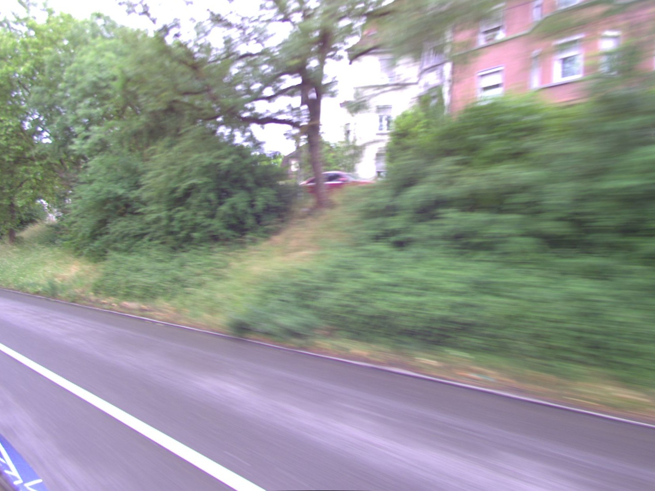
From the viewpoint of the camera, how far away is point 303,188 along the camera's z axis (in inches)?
566

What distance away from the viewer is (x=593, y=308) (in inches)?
192

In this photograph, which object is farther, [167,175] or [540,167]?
[167,175]

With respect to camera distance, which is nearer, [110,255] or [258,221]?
[258,221]

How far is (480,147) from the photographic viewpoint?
7802mm

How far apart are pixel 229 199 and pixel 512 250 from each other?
8.85 meters

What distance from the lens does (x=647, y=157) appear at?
5.44 meters

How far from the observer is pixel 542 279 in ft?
17.9

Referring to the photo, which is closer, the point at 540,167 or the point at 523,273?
the point at 523,273

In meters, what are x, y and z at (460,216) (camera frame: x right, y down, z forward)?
(2.03, -0.43, 6.25)

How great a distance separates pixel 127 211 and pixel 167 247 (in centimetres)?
428

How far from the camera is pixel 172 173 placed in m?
12.2

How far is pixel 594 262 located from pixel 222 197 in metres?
10.6

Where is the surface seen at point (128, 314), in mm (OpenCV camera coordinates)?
(-5353, 1816, 10924)

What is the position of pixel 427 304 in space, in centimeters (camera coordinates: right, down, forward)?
(140, 81, 578)

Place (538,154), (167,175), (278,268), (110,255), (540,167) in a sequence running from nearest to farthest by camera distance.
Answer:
(540,167) → (538,154) → (278,268) → (167,175) → (110,255)

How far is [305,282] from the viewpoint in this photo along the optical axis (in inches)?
330

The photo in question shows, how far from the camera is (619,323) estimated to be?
4655 millimetres

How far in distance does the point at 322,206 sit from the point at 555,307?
844 cm

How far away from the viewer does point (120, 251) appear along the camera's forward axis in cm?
1539

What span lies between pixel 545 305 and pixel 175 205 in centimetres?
1116

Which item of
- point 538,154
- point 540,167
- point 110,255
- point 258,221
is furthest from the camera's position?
point 110,255

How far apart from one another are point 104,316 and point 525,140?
11.0m
